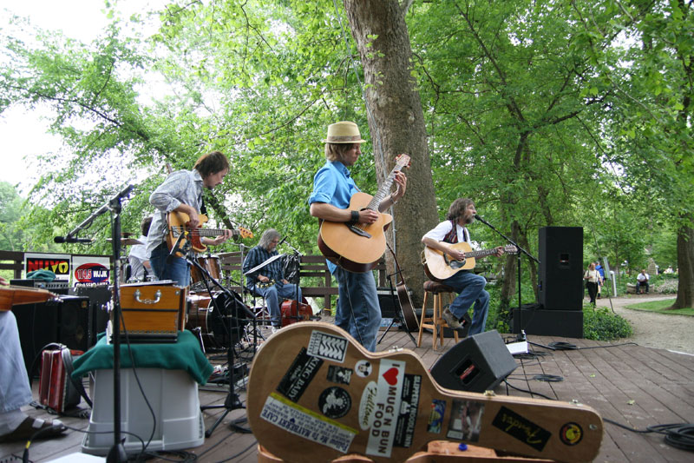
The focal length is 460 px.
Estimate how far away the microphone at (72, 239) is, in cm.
223.2
